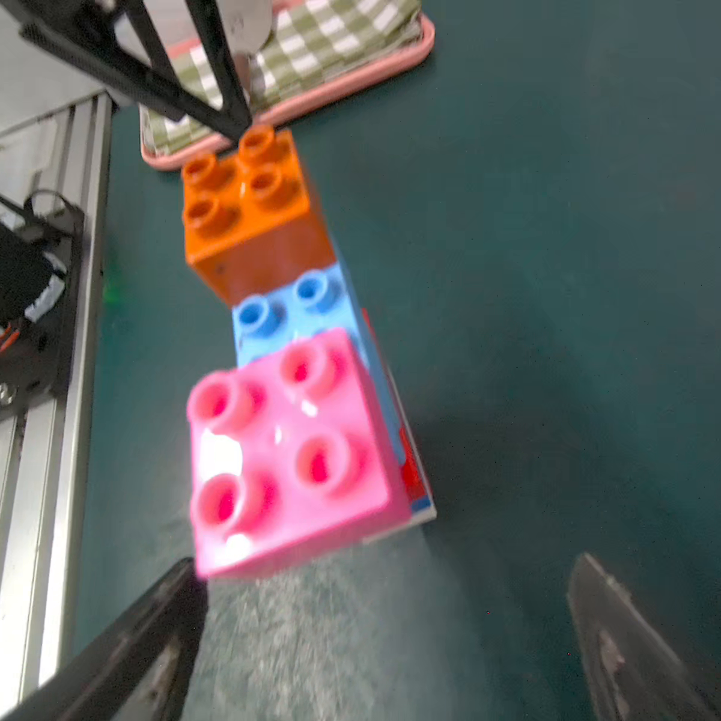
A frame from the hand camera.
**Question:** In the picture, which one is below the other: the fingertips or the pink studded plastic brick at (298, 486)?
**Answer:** The fingertips.

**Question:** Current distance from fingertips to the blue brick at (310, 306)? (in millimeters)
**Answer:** 63 millimeters.

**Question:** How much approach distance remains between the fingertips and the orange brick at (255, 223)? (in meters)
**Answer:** 0.039 meters.

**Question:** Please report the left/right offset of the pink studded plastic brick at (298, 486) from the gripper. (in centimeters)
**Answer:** Left by 1.2 centimeters.

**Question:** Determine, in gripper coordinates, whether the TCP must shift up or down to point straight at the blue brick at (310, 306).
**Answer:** Up.

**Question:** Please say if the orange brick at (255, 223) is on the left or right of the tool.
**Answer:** Left.

